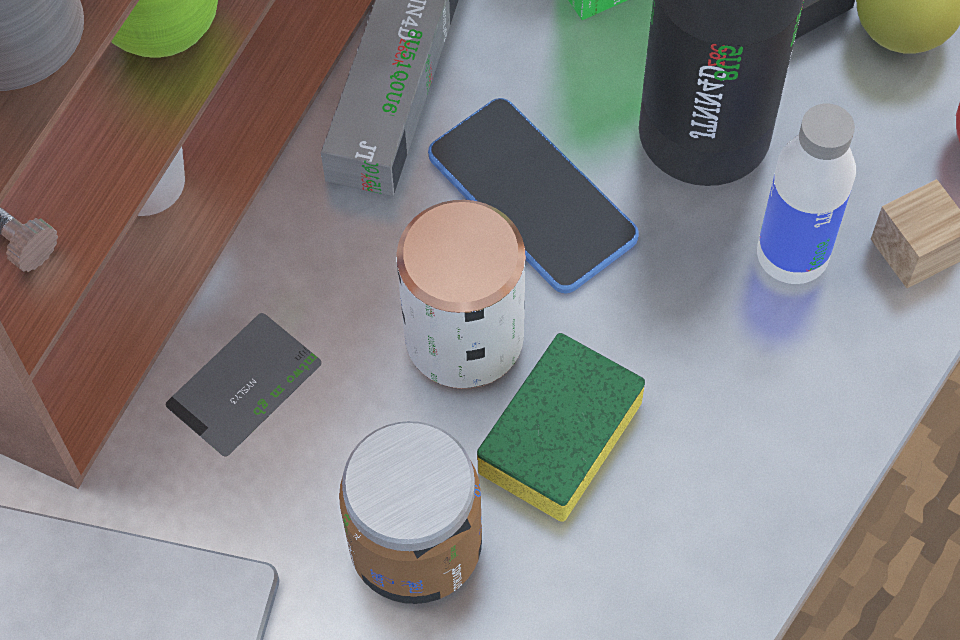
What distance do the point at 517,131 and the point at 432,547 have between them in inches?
12.93

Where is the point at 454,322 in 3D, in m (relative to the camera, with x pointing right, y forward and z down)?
(-0.015, 1.078, 0.001)

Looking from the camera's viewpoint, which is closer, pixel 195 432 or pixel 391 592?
pixel 391 592

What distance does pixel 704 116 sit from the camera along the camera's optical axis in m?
1.16

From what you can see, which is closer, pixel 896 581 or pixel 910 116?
pixel 910 116

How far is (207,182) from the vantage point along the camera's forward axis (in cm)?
122.5

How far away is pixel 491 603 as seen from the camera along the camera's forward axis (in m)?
1.10

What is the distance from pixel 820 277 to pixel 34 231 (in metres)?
0.49

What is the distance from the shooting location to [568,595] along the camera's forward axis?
1100 mm

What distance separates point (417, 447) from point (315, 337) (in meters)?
0.17

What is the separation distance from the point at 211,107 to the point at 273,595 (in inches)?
13.58

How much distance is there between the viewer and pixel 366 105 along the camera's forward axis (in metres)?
1.21

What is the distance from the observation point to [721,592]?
1100 millimetres

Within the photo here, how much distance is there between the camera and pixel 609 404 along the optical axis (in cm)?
112.0

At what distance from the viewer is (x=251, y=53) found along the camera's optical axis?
1.27 m

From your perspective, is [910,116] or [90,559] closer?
[90,559]

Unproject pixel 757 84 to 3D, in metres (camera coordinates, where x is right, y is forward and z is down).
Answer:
(0.166, 1.131, -0.141)

